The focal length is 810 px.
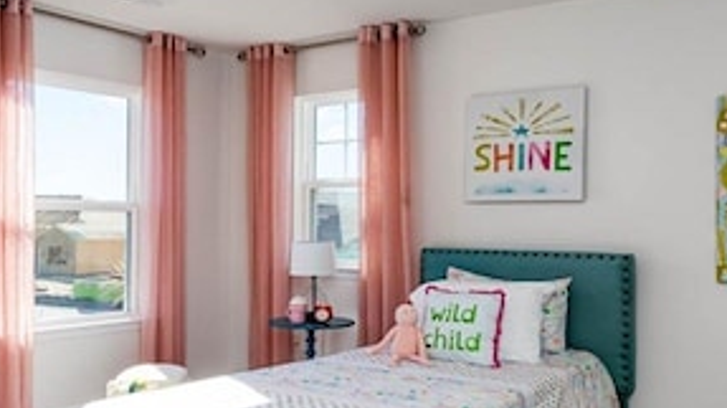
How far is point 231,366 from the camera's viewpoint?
5.41 metres

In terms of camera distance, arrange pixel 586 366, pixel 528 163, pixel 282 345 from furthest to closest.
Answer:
1. pixel 282 345
2. pixel 528 163
3. pixel 586 366

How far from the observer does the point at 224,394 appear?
2.85 m

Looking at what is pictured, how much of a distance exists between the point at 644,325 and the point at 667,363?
0.66 ft

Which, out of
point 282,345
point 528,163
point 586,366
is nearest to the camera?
point 586,366

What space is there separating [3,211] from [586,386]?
2.96 m

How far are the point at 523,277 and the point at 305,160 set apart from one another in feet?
5.80

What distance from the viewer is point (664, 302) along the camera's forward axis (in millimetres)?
3737

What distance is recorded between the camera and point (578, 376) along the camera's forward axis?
11.2ft

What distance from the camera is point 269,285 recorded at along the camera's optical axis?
5094 mm

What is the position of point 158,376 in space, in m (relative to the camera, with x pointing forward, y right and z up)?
(3.99, -1.00, -0.85)

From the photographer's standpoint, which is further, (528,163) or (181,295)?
(181,295)

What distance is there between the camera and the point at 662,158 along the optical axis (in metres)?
3.76

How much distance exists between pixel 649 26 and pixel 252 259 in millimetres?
2775

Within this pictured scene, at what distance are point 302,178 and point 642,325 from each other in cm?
232

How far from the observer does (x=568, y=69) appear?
407 centimetres

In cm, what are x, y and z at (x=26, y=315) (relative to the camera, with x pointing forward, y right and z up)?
(421, -173, -58)

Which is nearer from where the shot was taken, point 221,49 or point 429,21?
point 429,21

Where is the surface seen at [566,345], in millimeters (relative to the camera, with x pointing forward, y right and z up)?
(3844, 979, -685)

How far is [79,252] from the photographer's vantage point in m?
4.72

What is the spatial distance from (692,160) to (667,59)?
1.62 feet

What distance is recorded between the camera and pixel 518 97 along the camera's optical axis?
420 centimetres

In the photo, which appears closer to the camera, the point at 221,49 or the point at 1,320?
the point at 1,320
